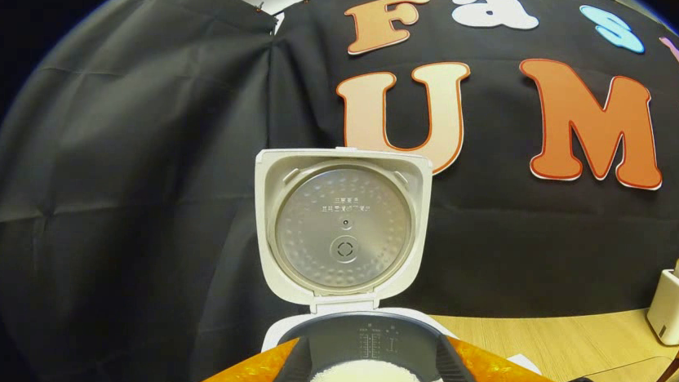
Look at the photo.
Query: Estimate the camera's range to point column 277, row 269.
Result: around 32.9 centimetres
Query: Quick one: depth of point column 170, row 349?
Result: around 43.6 centimetres
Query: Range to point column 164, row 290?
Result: around 48.6 centimetres
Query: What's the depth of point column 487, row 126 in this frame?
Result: around 44.1 centimetres
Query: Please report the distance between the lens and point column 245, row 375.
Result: around 8.5 centimetres
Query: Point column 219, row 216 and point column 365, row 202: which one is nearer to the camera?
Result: point column 365, row 202
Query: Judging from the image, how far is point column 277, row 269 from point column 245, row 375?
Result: around 24.8 centimetres
